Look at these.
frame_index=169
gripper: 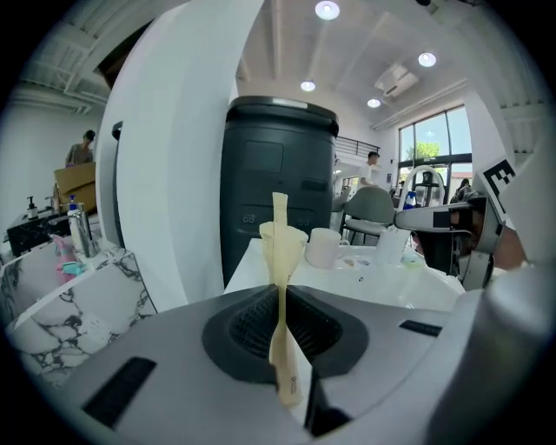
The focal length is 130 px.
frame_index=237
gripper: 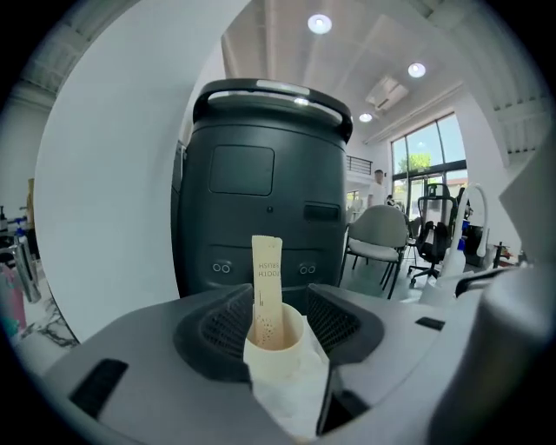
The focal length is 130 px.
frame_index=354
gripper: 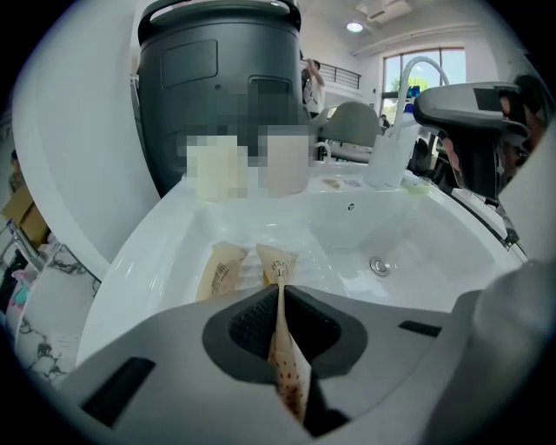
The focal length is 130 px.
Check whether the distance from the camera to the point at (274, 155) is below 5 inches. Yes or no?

no

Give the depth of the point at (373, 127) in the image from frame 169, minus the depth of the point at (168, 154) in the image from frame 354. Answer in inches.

168.2

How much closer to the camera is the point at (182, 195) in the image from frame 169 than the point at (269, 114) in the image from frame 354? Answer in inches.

2.7

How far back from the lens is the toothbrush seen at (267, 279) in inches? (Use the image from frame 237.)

6.7

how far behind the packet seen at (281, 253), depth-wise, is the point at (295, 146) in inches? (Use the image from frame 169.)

14.4

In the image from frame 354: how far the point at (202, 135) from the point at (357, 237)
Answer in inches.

19.5

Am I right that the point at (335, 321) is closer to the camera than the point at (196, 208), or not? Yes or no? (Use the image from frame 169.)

yes

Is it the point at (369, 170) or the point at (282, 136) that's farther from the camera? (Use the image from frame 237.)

point at (369, 170)

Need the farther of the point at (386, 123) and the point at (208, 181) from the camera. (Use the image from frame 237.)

point at (386, 123)

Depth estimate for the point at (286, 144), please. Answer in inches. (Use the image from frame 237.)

12.1

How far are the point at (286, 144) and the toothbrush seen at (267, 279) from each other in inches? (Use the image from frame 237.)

12.2

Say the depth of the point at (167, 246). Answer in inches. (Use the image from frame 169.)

9.0

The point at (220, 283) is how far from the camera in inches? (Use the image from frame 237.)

12.4

